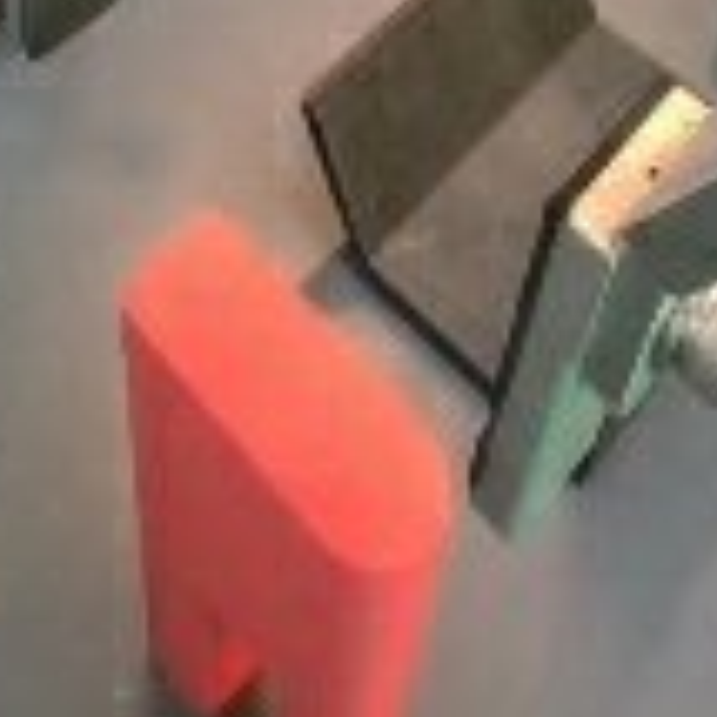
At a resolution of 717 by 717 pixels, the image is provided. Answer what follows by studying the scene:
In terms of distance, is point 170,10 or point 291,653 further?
point 170,10

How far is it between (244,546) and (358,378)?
1.20 inches

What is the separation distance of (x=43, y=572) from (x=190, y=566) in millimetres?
73

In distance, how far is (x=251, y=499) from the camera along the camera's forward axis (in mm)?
172

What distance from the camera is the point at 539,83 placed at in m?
0.355

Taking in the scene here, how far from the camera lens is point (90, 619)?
25.7cm

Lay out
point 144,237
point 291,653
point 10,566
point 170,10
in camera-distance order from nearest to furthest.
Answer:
point 291,653, point 10,566, point 144,237, point 170,10

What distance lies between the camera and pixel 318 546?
16.1 cm

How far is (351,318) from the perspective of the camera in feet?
1.022

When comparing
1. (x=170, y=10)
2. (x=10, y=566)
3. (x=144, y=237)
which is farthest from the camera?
(x=170, y=10)

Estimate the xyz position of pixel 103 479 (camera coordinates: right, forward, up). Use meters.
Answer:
(-0.069, 0.276, -0.024)

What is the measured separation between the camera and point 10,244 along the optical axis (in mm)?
311

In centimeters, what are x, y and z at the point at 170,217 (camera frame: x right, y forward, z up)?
(-5.8, 32.3, 3.3)

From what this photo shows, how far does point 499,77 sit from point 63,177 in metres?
0.140

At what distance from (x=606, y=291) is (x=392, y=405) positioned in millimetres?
64

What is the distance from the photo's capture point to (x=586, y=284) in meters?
0.113

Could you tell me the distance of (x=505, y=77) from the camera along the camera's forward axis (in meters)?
0.346

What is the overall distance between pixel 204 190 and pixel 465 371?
0.303 ft

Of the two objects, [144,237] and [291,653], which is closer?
[291,653]

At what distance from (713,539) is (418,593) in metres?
0.146

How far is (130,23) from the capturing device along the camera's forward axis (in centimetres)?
36.3

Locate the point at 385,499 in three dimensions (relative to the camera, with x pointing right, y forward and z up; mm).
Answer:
(4, 164, -16)
